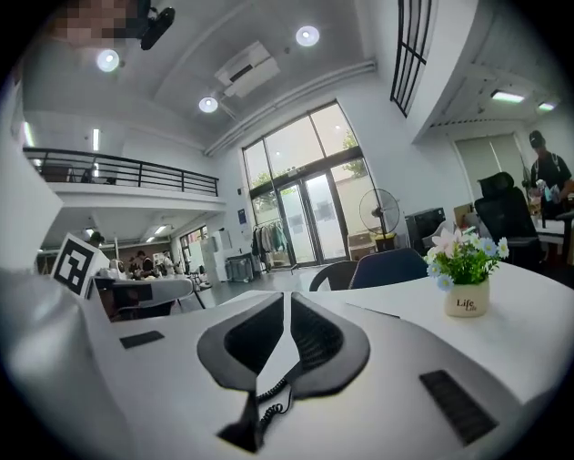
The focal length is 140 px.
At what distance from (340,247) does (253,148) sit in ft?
14.207

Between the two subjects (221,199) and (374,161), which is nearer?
(374,161)

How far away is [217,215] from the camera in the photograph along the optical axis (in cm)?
482.9

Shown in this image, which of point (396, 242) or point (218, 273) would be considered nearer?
point (396, 242)

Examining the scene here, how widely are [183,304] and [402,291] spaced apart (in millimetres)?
3832

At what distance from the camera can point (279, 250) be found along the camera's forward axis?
144.01 inches

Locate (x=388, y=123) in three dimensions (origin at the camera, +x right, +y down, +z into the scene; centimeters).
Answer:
(241.8, -252.8, 230.9)

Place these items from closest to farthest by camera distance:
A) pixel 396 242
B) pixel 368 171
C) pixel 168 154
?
pixel 396 242
pixel 368 171
pixel 168 154

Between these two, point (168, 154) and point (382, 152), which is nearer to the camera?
point (382, 152)

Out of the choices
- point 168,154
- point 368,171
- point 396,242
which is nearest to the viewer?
point 396,242

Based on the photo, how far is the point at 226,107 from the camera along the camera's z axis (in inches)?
130.94

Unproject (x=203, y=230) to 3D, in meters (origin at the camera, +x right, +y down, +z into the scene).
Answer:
(-3.627, 0.009, 5.461)

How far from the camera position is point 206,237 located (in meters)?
5.338

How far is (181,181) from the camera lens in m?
3.547

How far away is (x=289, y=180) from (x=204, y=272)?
16.728 ft

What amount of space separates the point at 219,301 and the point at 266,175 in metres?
3.704

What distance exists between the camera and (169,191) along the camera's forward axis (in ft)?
10.238

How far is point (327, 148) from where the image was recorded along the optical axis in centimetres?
329.6

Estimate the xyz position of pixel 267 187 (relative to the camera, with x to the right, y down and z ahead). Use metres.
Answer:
(-0.586, -1.308, 4.082)

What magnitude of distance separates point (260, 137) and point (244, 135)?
58.4 centimetres

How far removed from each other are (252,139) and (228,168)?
1308mm

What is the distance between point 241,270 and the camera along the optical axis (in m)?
3.744

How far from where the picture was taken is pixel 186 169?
3.782 m
